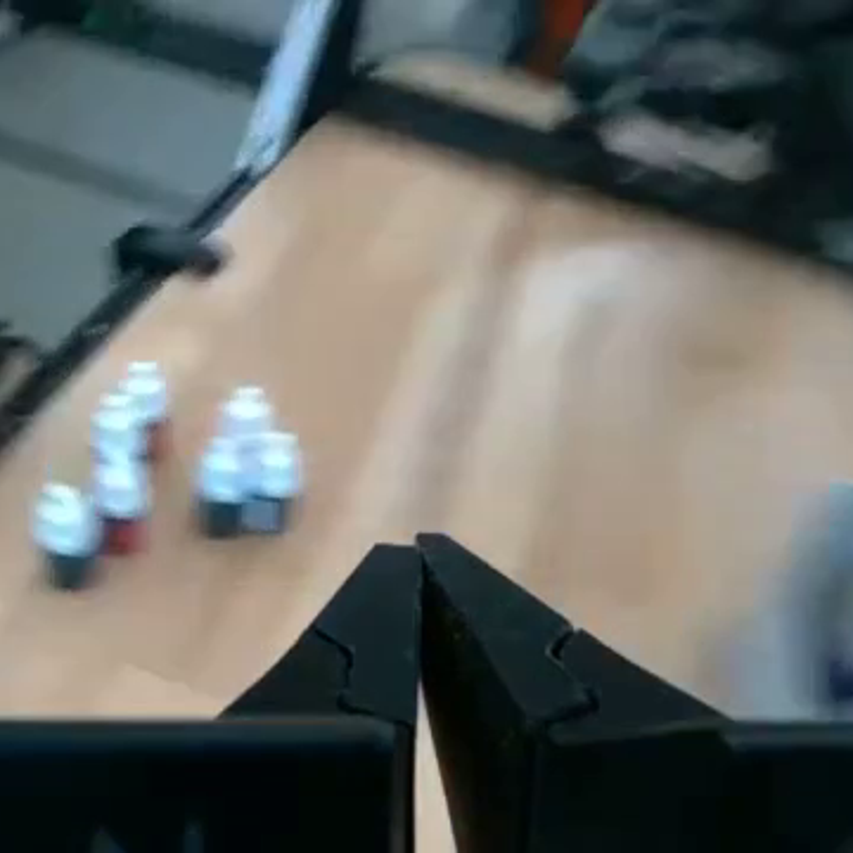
Suppose a light puff of air blows the white cap at (x=65, y=524) slightly toward the camera's left. Do the white cap at (x=65, y=524) and the bottle at (x=223, y=486) end up further apart or closer together?
=> further apart
Is the list [the bottle at (x=223, y=486), the white cap at (x=65, y=524)] already sorted by image x from smallest to largest, with x growing rightward?
=> no
